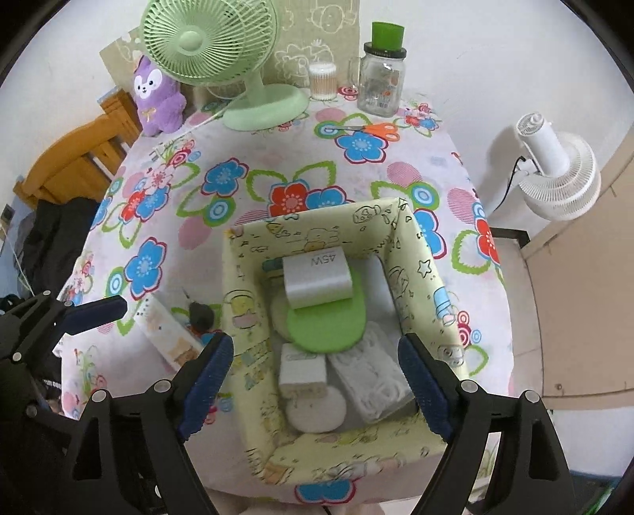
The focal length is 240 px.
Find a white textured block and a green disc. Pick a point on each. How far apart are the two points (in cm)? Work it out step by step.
White textured block: pixel (369, 380), depth ≈ 20.0 cm
Green disc: pixel (329, 329), depth ≈ 20.8 cm
Offset across the image ≈ 6.0 cm
Depth offset = 20.8 − 20.0 = 0.8 cm
Straight-line distance = √(offset across the image² + depth offset²) = √(6.0² + 0.8²) = 6.1 cm
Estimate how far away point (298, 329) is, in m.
0.21
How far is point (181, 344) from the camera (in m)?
0.23
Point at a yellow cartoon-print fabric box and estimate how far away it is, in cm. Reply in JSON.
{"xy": [246, 277], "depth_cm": 20.0}
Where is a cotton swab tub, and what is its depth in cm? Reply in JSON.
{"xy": [323, 81], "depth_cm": 37.0}
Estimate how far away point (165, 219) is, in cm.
32.0
